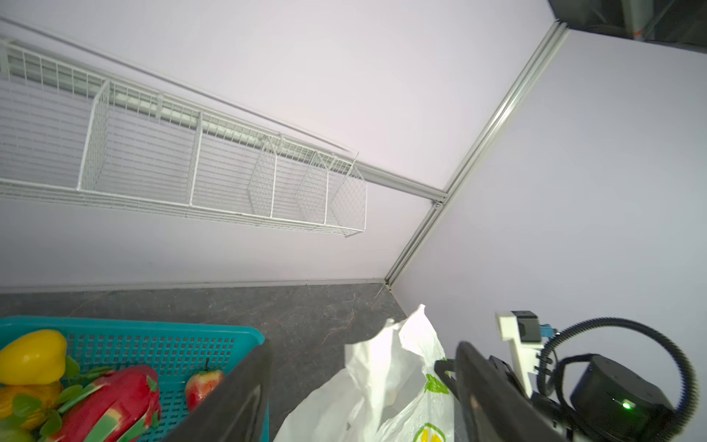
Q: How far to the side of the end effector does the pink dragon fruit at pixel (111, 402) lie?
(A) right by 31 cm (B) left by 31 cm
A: B
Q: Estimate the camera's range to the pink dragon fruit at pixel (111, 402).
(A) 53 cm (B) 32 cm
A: B
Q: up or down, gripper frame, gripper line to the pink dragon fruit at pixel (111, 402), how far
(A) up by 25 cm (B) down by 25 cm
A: B
